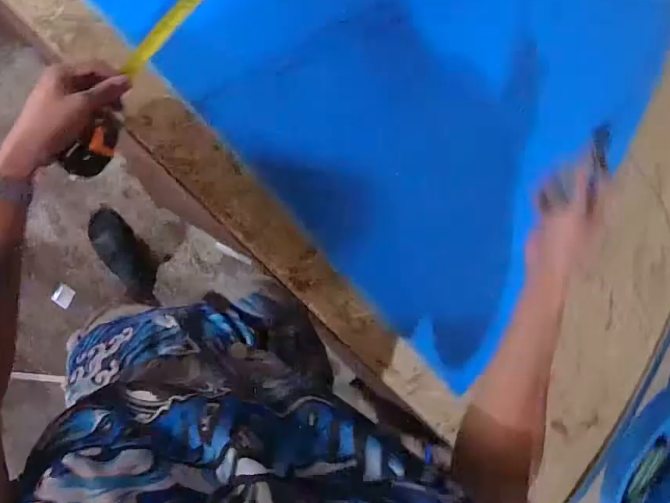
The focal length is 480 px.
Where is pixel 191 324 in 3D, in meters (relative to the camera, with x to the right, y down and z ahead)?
(-0.180, 0.095, 0.587)

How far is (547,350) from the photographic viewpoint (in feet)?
1.43

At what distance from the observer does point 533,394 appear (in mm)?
428

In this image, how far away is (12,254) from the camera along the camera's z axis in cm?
31.4

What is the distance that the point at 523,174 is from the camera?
1.912 ft

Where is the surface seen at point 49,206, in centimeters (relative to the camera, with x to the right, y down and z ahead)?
(-83.3, -11.7, 122.0)

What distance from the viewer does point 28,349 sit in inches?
45.49

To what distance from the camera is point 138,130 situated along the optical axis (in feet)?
1.52

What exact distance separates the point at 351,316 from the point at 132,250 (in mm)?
862

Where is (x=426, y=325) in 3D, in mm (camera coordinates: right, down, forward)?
(113, 91, 577)

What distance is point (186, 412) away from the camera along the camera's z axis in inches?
12.04

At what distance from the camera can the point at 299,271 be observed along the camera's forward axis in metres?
0.53

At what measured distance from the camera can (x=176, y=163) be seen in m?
0.48
